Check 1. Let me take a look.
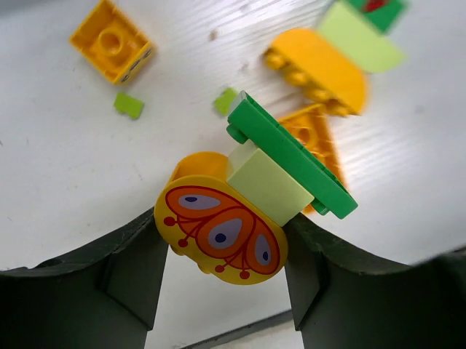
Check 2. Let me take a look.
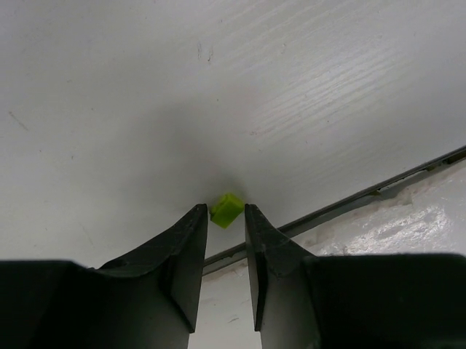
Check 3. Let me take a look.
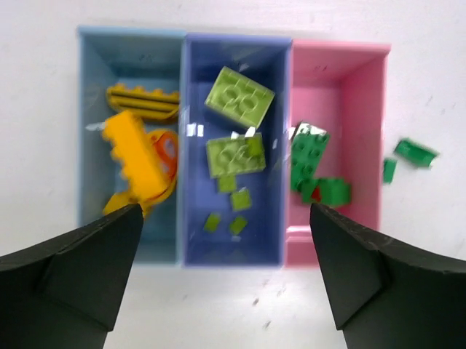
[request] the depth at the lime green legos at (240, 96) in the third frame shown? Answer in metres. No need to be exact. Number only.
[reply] 0.23
